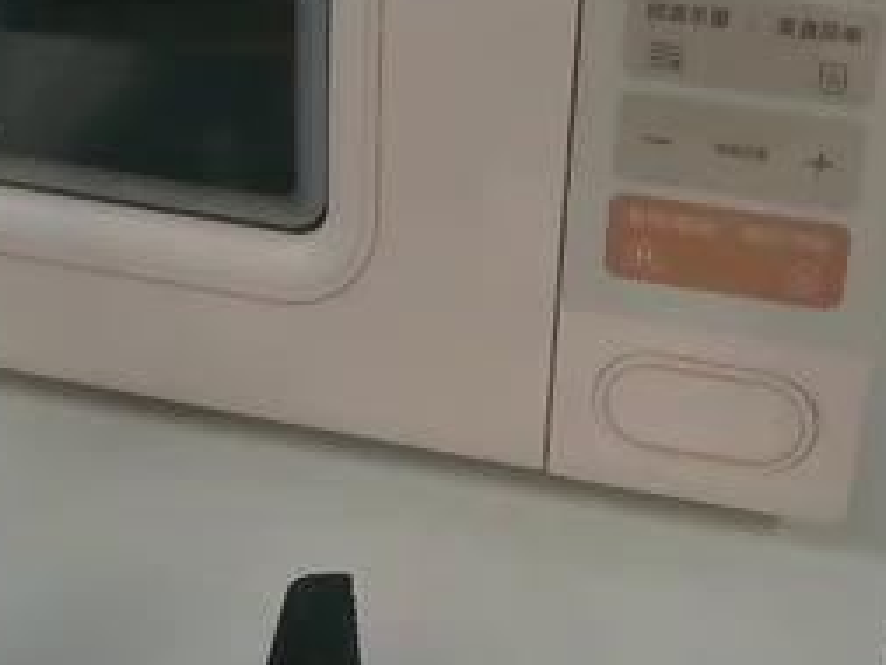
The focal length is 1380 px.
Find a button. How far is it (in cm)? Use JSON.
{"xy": [695, 407], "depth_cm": 35.3}
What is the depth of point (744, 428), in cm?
35.3
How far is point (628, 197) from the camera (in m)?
0.335
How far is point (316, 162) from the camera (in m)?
0.355
